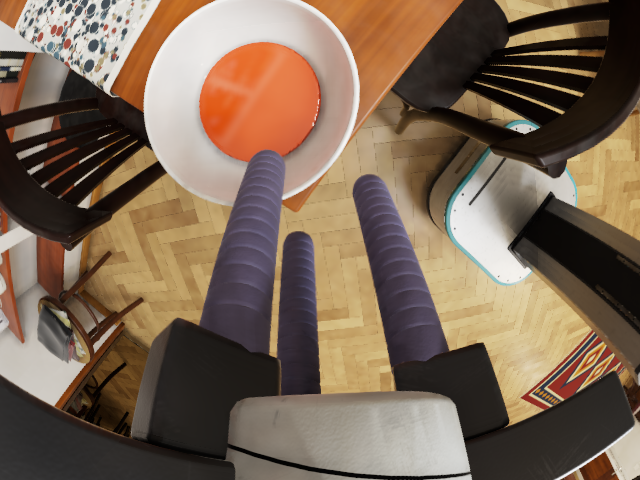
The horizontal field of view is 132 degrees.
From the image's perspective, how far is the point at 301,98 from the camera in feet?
0.628

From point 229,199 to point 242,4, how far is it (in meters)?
0.140

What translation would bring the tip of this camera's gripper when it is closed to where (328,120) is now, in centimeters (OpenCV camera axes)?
(1.0, -6.5, 5.2)

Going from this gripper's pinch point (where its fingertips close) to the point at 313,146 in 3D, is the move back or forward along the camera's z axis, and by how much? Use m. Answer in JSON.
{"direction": "forward", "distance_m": 0.060}

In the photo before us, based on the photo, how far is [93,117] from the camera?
2.341ft

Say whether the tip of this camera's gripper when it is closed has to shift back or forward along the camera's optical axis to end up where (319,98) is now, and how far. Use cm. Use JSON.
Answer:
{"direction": "forward", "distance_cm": 5.2}

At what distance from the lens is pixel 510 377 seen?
4.732 feet

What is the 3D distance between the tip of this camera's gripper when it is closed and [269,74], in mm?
118

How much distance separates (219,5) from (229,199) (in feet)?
0.456

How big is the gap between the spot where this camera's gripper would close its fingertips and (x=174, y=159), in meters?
0.118

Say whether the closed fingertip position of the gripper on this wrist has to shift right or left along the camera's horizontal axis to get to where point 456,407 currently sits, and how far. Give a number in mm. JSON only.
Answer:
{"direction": "right", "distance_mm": 35}

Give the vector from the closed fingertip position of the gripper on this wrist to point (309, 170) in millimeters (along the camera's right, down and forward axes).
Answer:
(-3, -25, 47)

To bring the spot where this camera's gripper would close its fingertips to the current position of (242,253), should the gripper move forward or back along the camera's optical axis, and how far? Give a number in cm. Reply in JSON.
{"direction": "back", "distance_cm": 7.2}

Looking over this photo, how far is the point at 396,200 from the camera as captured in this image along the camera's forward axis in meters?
1.024

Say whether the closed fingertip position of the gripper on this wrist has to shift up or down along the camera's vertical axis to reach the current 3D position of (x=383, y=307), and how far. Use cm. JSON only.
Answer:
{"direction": "down", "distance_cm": 4.3}

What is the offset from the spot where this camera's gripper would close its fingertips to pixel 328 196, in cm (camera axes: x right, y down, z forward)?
(3.6, -14.0, 89.1)

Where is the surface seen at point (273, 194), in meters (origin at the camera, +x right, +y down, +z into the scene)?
(-0.016, -0.015, 0.092)

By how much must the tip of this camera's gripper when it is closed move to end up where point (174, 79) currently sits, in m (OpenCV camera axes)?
(-0.107, -0.100, 0.029)

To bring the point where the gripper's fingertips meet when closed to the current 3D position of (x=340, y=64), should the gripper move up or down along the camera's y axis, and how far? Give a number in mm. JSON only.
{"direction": "up", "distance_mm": 94}

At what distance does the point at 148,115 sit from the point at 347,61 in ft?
0.464
